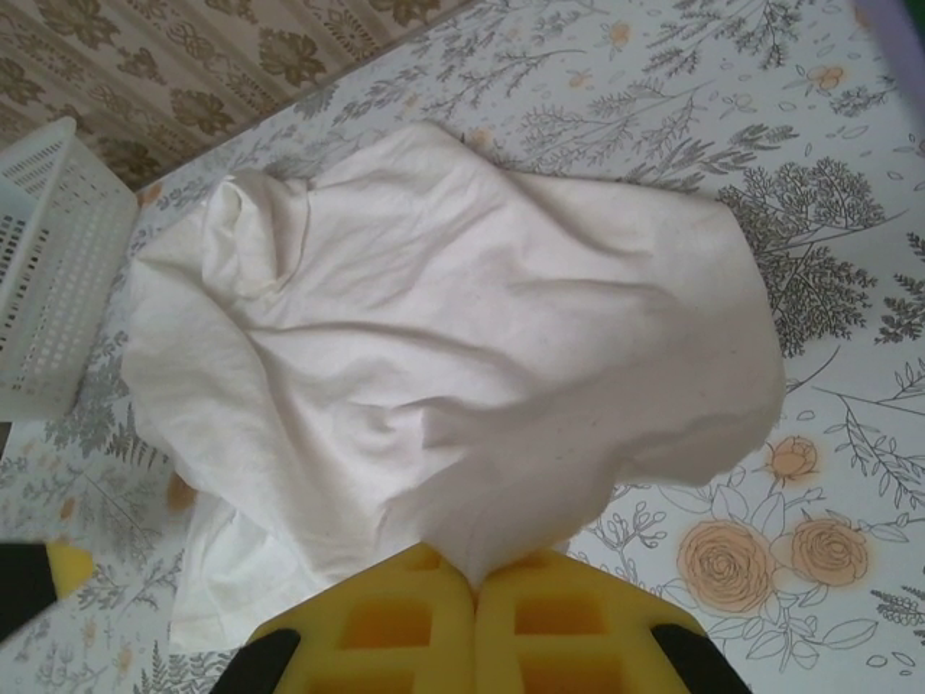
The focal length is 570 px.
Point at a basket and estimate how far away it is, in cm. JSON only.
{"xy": [45, 276], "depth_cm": 56.1}
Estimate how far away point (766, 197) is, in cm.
29.3
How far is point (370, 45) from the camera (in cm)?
55.5
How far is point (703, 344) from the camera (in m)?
0.280
